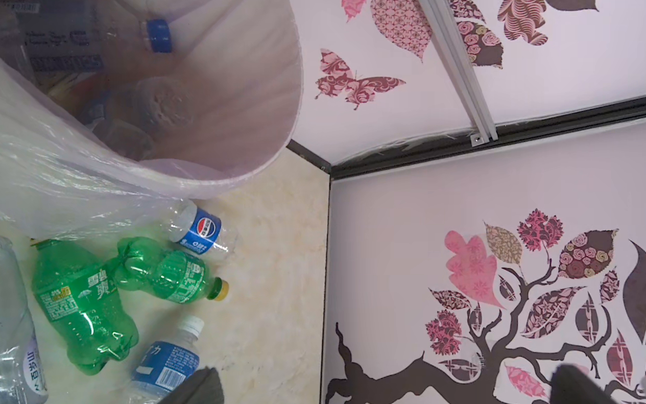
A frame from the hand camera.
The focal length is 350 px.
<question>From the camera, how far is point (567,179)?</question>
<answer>Around 654 mm.</answer>
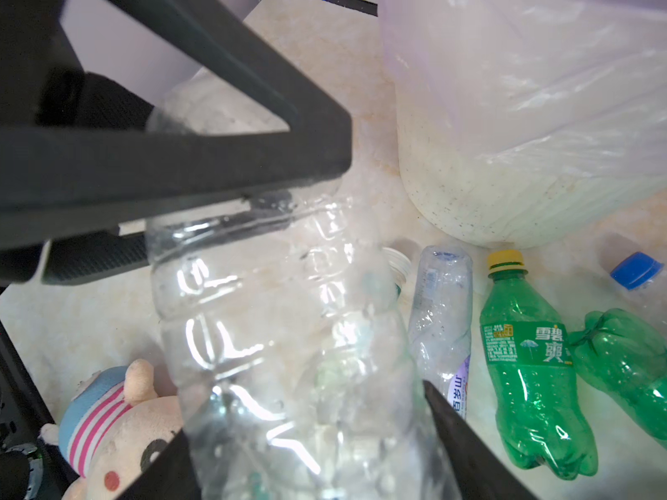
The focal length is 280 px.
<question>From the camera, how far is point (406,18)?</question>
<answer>Around 112 mm.</answer>
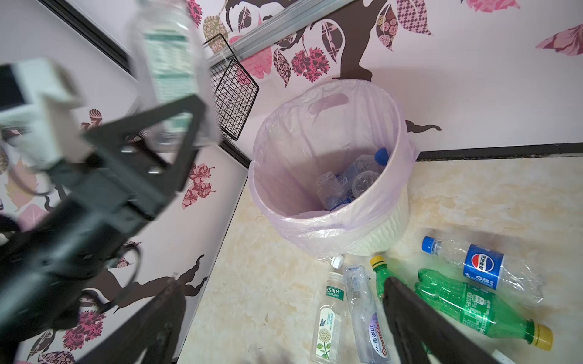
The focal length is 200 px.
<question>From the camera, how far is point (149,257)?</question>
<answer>Around 653 mm.</answer>
